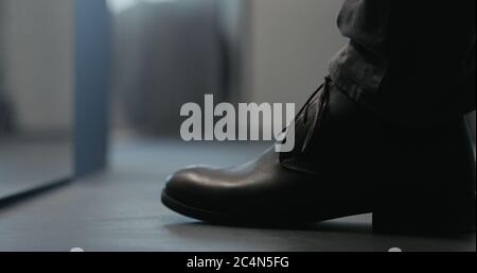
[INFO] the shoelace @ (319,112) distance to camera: 0.82m
